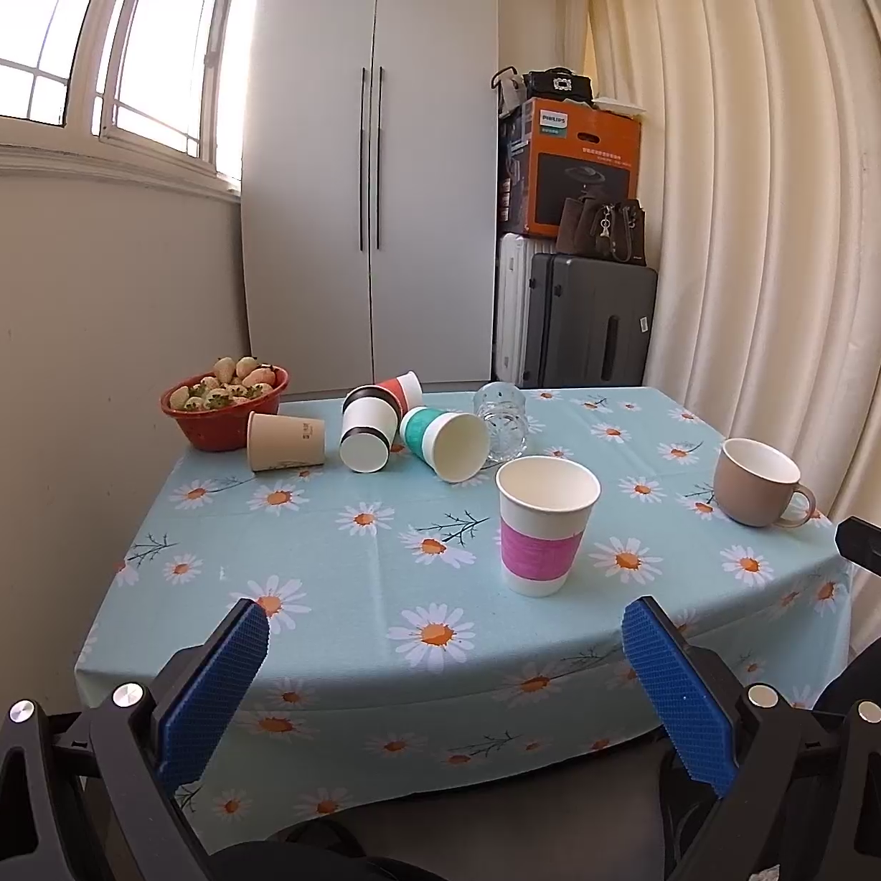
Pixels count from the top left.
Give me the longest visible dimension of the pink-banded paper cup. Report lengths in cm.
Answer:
10.6 cm
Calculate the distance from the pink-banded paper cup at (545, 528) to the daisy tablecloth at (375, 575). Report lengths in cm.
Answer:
14.7 cm
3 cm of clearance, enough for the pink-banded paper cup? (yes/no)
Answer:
No
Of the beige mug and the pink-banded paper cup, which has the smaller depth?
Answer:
The pink-banded paper cup
